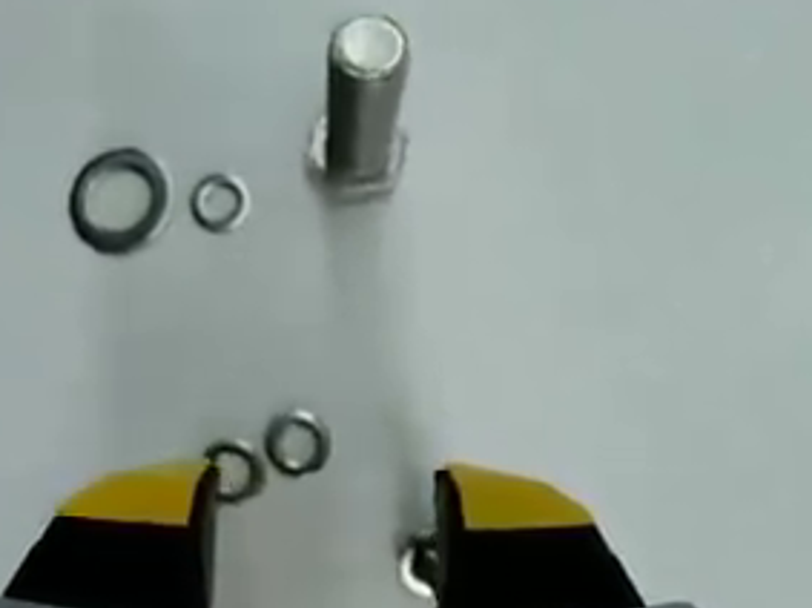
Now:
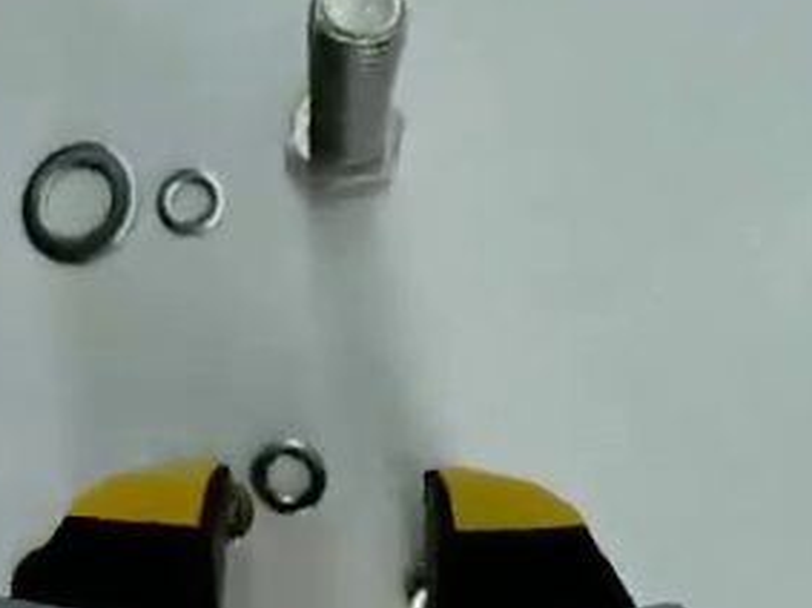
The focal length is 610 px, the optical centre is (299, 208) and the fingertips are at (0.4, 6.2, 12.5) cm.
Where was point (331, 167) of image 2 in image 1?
[343, 177]
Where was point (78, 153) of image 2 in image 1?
[122, 157]
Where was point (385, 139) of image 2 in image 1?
[391, 154]
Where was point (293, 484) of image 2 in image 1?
[300, 451]
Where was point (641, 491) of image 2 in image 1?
[646, 493]
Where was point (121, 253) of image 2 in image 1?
[158, 247]
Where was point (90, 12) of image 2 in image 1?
[130, 30]
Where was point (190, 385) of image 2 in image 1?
[215, 366]
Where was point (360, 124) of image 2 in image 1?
[368, 143]
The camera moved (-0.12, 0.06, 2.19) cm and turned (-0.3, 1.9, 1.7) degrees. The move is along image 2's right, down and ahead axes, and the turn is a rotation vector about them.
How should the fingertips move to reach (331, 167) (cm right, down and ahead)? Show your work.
In image 1: (343, 177)
Lens distortion: small
Without the rotation = (343, 177) rotated by (0.3, -1.9, -1.7) degrees = (322, 173)
Disparity in x = 322 − 331 = -9 px, too small to triangulate
Depth by eye ≈ 15.8 cm
Right of the camera = (x − centre x) × depth ÷ focal length = (331 − 299) × 15.8 ÷ 610 = 0.8 cm
Down from the camera = (y − centre y) × depth ÷ focal length = (167 − 208) × 15.8 ÷ 610 = -1.1 cm
From the fingertips = (right, down, depth) − fingertips = (0.8, -1.1, 15.8) − (0.4, 6.2, 12.5) = (0.4, -7.3, 3.3) cm
Is that point where the fingertips would close? no
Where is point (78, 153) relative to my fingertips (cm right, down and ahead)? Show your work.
In image 1: (122, 157)
Lens distortion: too large to triangulate
Depth by eye ≈ 17.3 cm
Right of the camera ≈ -6.6 cm
Down from the camera ≈ -1.7 cm
From the fingertips = (right, down, depth) − fingertips = (-6.6, -1.7, 17.3) − (0.4, 6.2, 12.5) = (-7.0, -7.9, 4.8) cm
Is that point where the fingertips would close? no
